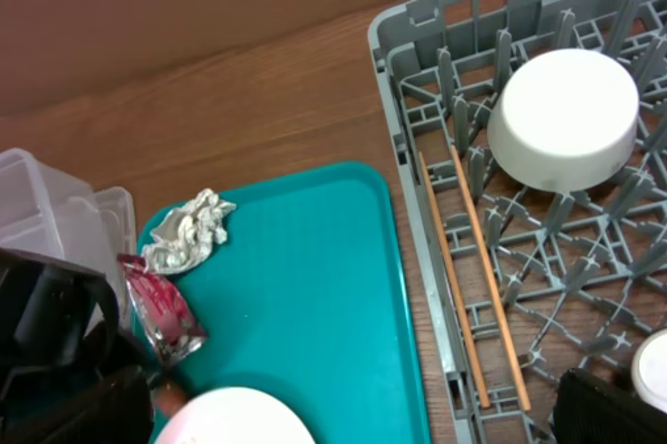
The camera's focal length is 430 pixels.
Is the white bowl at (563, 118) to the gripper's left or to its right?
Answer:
right
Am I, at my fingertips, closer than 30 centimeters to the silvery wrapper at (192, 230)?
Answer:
no
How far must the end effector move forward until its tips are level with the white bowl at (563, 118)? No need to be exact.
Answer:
roughly 10 inches
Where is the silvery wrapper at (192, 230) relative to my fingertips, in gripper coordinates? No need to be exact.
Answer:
left: 7 inches, then down: 5 inches, then forward: 14 inches
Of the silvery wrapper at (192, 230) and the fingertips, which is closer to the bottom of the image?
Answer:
the fingertips
